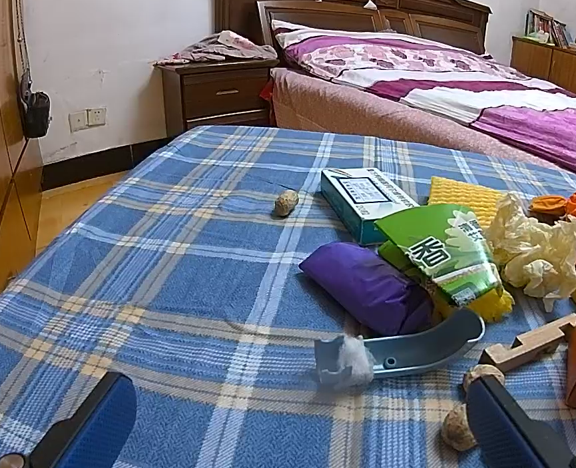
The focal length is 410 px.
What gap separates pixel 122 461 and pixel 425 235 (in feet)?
0.543

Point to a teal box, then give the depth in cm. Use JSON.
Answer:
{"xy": [361, 203], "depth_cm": 27.4}

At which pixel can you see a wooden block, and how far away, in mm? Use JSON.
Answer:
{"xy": [528, 346], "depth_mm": 167}

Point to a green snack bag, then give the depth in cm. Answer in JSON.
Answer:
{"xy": [441, 253], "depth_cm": 17.8}

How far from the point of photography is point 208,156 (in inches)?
16.00

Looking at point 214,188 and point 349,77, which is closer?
point 214,188

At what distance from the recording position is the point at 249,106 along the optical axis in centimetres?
172.6

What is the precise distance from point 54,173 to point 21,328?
187.0 centimetres

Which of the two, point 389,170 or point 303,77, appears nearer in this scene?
point 389,170

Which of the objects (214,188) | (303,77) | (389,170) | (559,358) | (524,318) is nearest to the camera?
(559,358)

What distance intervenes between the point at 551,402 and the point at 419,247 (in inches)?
3.87

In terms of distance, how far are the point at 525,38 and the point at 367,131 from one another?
272.4cm

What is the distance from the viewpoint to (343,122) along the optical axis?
1.347 metres

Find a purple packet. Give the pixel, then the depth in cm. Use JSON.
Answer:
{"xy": [368, 286], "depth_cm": 19.1}

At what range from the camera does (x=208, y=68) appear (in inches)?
61.78

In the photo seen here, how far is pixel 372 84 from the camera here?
53.60 inches

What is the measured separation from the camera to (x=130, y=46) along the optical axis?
166.8 cm

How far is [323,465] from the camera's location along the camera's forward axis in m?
0.130

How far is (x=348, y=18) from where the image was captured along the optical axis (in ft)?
6.622

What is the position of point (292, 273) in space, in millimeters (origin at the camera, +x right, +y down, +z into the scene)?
(3, 23, 235)

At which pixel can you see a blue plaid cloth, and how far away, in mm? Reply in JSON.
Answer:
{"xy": [202, 459], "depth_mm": 132}

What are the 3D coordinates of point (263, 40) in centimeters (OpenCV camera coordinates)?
(-12.4, -92.8, 180.5)
